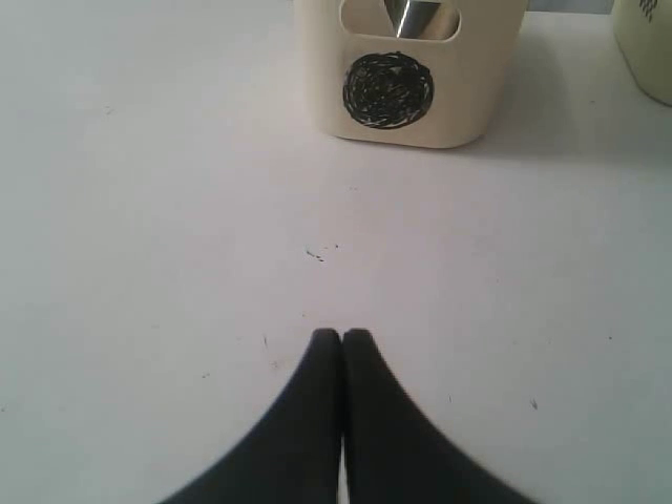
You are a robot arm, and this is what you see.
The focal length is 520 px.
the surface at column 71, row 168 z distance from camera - 0.40 m
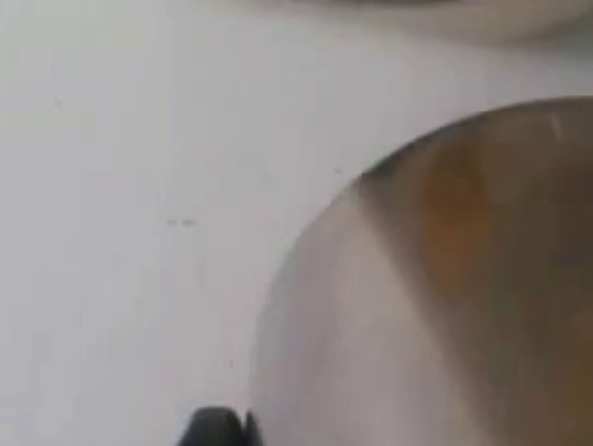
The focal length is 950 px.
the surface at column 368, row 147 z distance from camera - 0.24 m
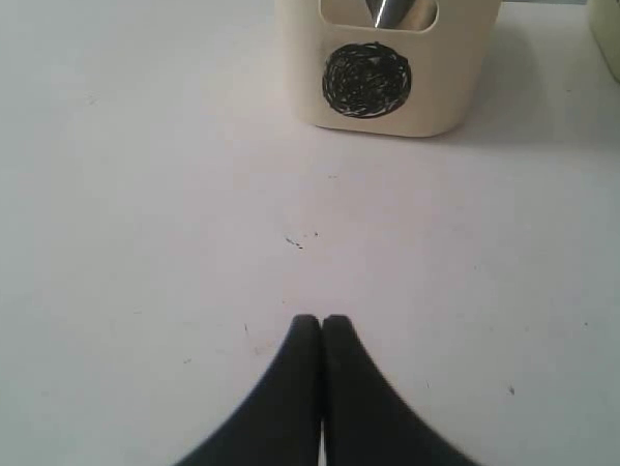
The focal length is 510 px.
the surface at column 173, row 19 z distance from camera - 0.60 m
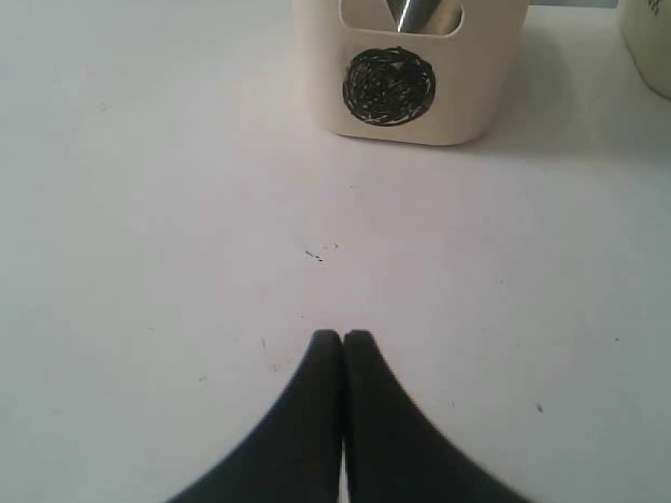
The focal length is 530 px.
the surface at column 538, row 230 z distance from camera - 0.35 m
